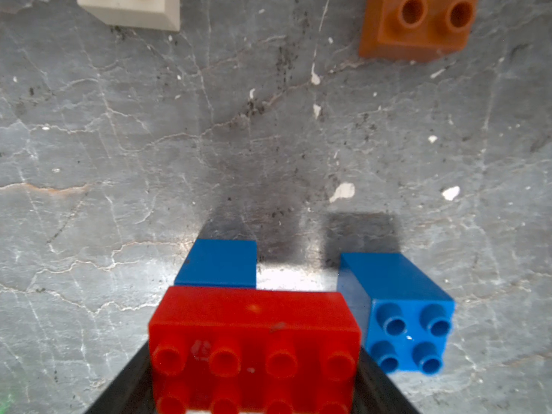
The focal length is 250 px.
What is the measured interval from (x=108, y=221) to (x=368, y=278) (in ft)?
0.421

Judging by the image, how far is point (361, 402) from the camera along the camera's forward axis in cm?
8.1

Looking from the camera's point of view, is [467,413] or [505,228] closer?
[505,228]

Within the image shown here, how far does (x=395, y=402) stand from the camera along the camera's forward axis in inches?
2.73

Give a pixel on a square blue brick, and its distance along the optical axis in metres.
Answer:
[409,328], 0.103 metres

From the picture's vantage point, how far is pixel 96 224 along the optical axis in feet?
0.406

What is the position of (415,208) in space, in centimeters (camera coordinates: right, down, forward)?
(6.8, 0.1, 13.1)

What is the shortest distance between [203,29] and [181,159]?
0.053m

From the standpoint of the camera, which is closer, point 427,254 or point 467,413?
point 427,254

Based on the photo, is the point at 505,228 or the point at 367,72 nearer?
the point at 367,72

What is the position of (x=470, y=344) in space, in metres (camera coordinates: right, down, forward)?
(0.110, 0.073, 0.155)

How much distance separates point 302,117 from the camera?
0.116 metres

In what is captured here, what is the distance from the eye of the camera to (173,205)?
0.405 feet

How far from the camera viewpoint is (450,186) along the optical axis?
0.129 meters

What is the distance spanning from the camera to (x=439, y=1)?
0.091m

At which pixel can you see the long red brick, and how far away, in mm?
(255, 352), 77 mm

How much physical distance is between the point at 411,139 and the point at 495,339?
121mm

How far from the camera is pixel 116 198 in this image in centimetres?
12.1

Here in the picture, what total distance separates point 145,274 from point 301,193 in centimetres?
9.3
